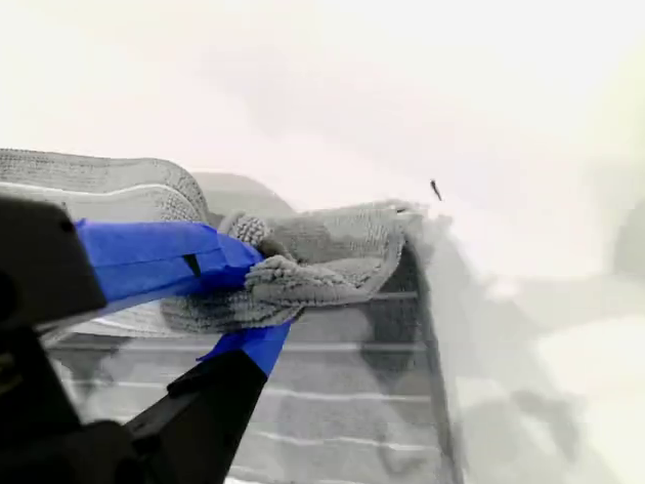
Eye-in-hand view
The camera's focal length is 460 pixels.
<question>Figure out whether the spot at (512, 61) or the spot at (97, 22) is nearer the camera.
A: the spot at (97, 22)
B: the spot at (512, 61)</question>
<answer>B</answer>
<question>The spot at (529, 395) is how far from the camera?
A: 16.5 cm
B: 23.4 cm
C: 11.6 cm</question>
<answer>A</answer>
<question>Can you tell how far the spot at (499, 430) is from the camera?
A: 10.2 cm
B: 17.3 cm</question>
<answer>B</answer>
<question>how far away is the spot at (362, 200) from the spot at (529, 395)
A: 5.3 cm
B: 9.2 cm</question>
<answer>B</answer>
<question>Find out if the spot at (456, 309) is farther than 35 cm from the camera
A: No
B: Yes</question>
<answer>A</answer>
